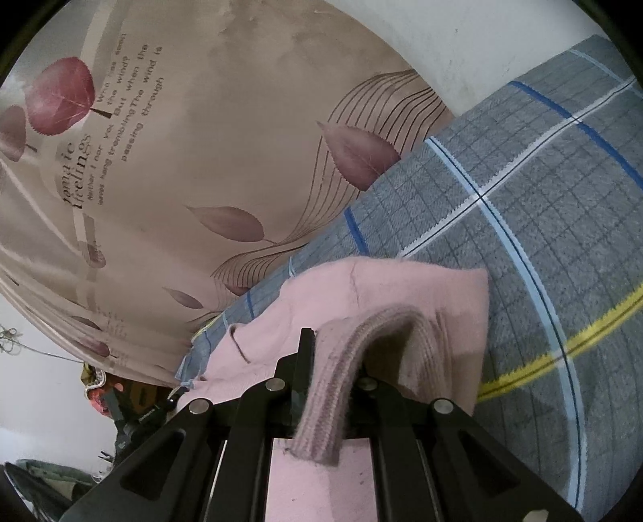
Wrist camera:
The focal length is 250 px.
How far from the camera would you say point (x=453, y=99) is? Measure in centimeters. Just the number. 14.8
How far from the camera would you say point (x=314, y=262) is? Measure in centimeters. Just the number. 25.5
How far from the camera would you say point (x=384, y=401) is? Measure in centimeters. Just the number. 7.3
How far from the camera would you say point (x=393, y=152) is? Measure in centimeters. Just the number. 20.2
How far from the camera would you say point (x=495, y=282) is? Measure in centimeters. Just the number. 10.8
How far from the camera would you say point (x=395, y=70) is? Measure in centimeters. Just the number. 13.8
